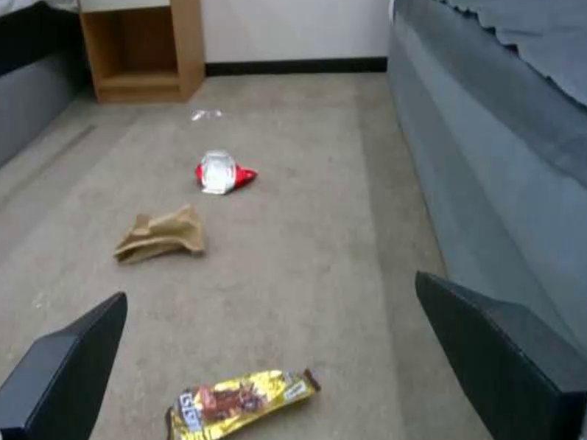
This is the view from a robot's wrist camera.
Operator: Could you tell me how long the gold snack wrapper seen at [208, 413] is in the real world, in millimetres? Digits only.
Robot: 179
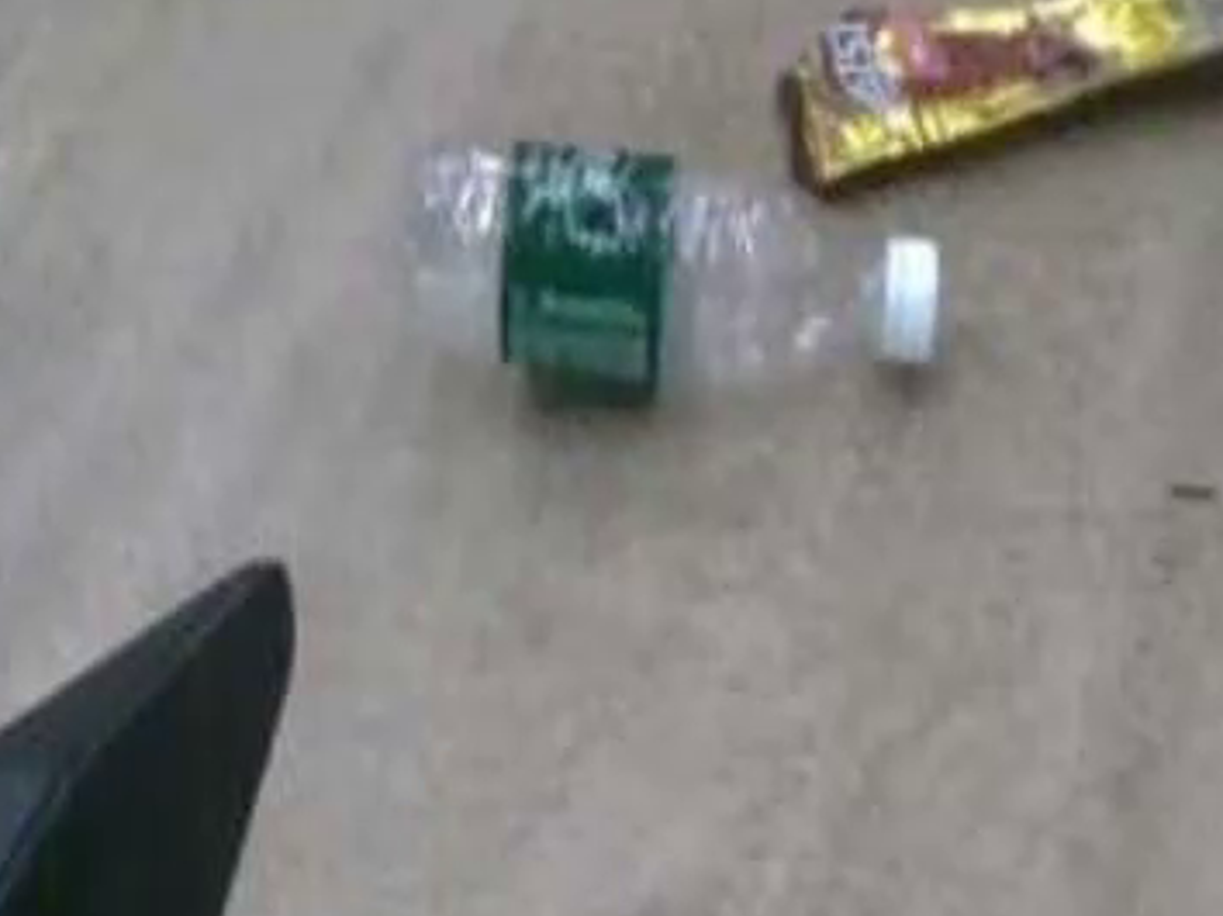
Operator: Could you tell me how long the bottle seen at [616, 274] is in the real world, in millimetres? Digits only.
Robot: 177
